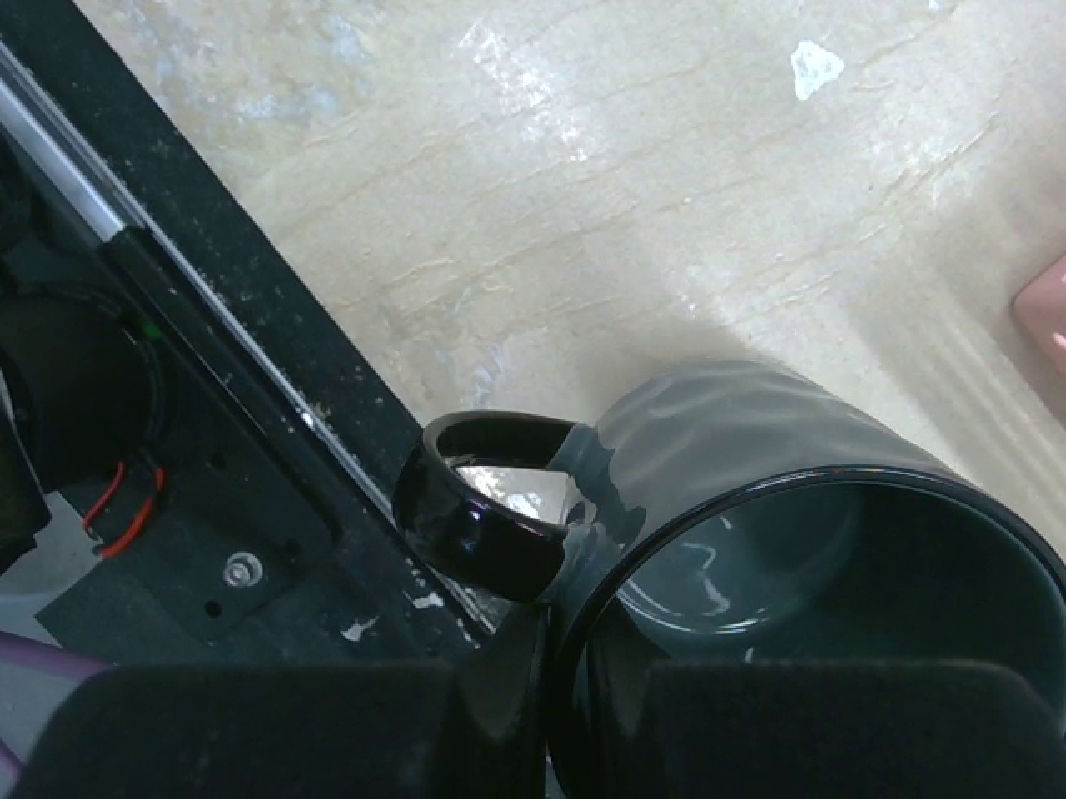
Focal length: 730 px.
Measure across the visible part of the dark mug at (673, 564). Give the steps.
Actual size ≈ 9.5 cm
Opposite edges: (452, 576), (1046, 545)
Size in pixels = sqrt((1046 - 452)^2 + (576 - 545)^2) = 595 px
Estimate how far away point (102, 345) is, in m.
0.227
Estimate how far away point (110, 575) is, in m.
0.268
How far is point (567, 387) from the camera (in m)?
0.258
